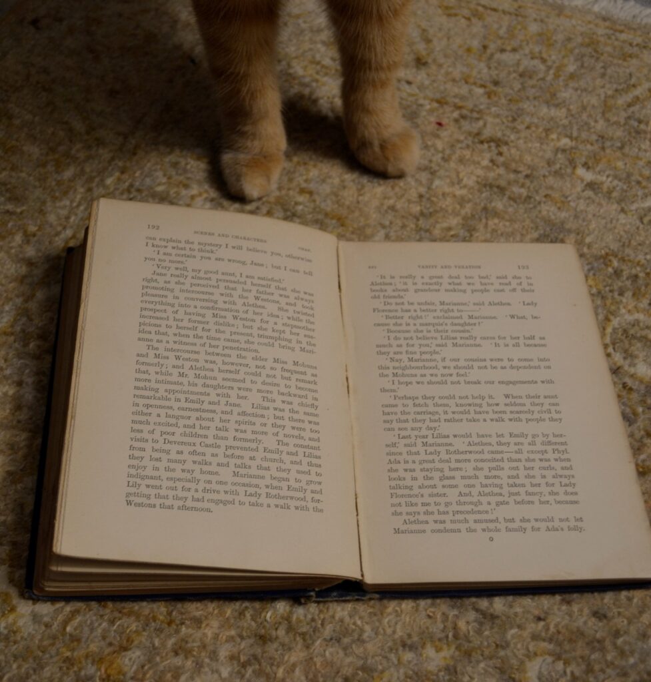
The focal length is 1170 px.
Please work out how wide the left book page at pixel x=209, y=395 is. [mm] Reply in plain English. The span of the left book page at pixel x=209, y=395 from edge to edge is 118 millimeters.
